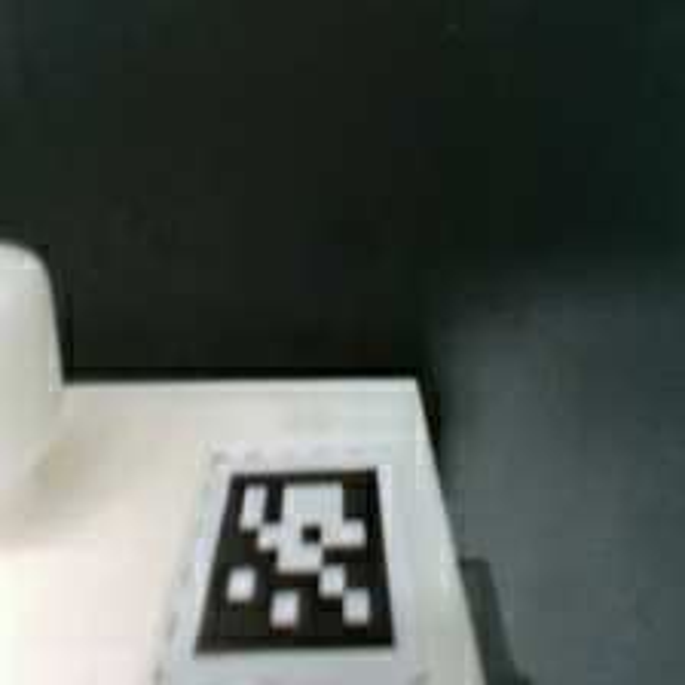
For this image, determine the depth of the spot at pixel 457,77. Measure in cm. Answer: ~7.8 cm
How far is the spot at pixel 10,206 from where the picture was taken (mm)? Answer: ~81 mm
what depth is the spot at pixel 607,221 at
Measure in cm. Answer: ~8.4 cm
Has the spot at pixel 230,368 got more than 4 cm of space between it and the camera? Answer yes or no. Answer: Yes
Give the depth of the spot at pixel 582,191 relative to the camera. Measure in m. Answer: ~0.082 m
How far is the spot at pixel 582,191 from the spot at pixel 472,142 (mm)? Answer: ~20 mm
